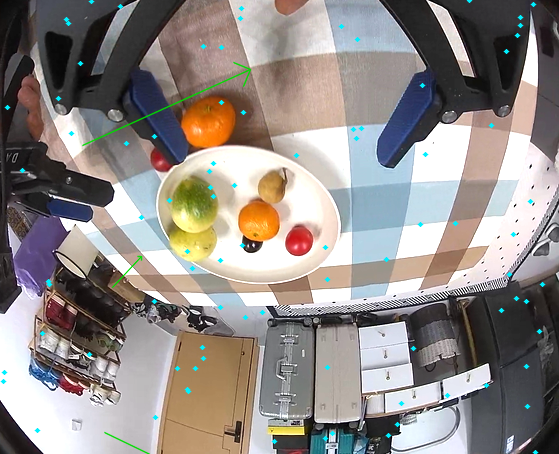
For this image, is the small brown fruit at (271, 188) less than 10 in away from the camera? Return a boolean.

True

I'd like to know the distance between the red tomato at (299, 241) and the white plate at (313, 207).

1.5 in.

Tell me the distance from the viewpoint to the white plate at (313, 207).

9.3 in.

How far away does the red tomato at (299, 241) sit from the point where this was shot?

9.4 in.

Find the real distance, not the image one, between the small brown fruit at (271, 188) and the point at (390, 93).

5.2 in.

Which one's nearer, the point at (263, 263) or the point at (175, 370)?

The point at (263, 263).

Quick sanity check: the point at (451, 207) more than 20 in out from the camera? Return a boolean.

False

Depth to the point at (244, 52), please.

5.3 in.

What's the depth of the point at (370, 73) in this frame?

5.4 in.

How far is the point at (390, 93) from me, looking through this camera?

5.8 in.

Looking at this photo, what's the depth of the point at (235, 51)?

5.3 in.

